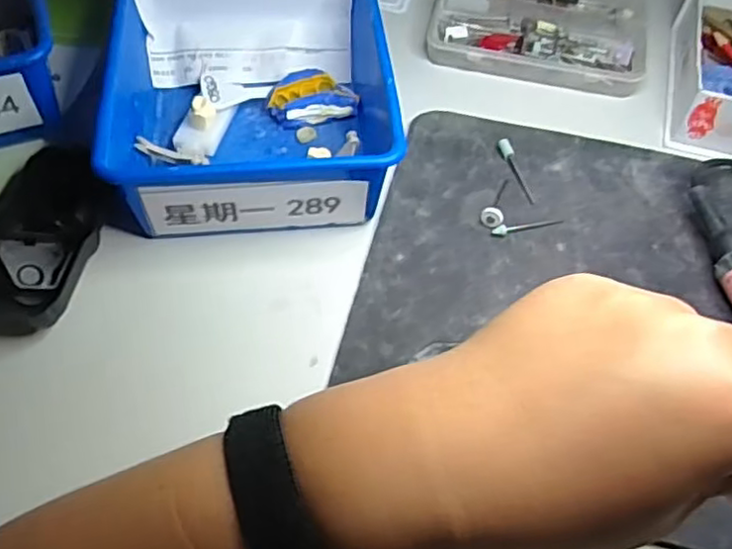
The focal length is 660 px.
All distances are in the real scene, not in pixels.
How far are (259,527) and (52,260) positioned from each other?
0.23 m

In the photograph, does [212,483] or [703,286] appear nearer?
[212,483]

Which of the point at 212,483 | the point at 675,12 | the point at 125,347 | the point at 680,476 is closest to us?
the point at 680,476

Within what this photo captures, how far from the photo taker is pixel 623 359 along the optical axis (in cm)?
19.3

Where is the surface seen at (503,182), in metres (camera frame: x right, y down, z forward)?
(0.084, -0.057, 0.412)

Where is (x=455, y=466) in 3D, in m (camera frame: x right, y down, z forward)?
(0.025, 0.054, 0.187)

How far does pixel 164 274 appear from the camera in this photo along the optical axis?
366mm

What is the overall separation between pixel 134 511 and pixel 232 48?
0.33m

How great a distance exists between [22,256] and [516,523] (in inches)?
11.38

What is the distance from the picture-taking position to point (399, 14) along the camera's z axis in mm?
510

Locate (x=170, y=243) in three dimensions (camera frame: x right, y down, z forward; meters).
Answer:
(-0.112, -0.018, 0.375)

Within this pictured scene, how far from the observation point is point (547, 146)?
1.414 feet

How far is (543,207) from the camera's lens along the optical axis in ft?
1.32

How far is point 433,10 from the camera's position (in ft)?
1.66

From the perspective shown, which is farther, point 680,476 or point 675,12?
point 675,12

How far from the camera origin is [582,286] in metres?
0.22

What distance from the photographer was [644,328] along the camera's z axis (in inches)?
7.87

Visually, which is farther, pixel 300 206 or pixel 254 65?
pixel 254 65

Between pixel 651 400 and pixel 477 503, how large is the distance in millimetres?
56

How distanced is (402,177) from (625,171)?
142 millimetres

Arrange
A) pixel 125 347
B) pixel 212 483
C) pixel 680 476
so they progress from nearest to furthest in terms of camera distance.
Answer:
1. pixel 680 476
2. pixel 212 483
3. pixel 125 347

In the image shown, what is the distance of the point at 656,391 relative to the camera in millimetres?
185

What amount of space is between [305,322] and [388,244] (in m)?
0.07
